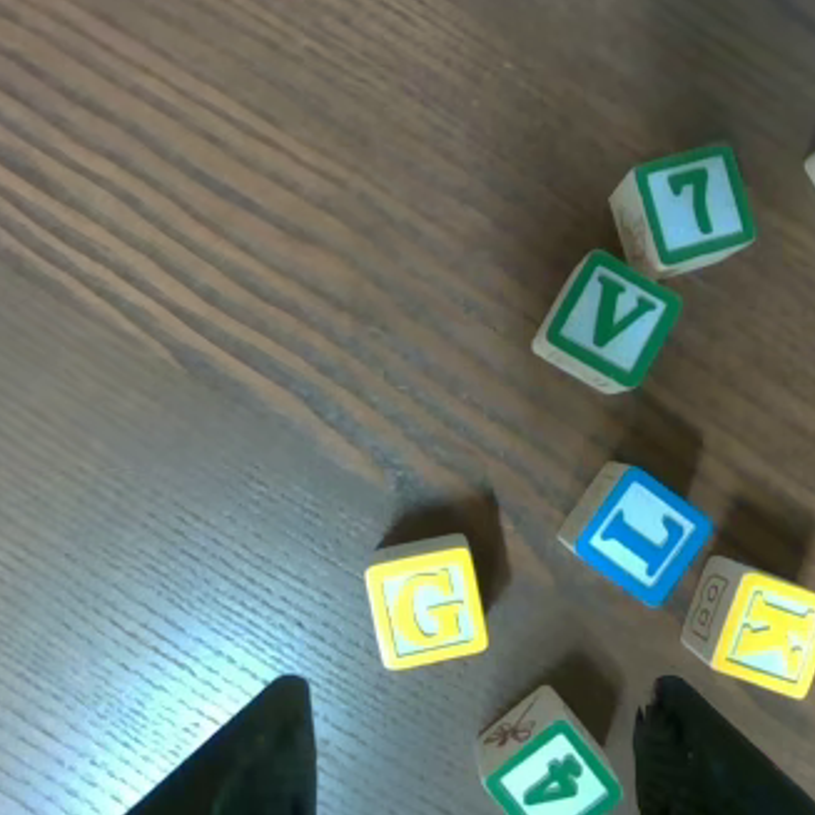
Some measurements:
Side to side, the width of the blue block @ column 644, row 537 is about 0.03 m.
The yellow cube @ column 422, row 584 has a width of 0.03 m.
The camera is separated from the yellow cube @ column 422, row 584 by 0.23 m.
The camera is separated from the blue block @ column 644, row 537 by 0.23 m.
